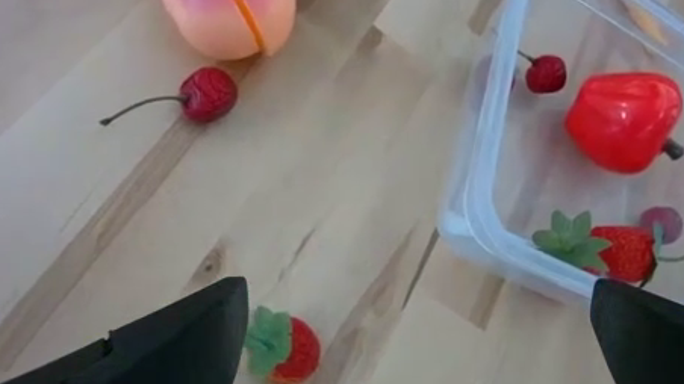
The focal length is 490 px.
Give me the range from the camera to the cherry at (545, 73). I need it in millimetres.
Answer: ~276 mm
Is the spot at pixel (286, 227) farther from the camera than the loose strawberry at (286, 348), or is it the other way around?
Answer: the spot at pixel (286, 227)
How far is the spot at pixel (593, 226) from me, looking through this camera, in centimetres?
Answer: ~27.9 cm
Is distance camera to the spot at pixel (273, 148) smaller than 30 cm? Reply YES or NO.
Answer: YES
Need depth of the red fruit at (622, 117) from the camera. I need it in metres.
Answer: ~0.254 m
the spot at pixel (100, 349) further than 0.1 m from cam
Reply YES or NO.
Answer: NO
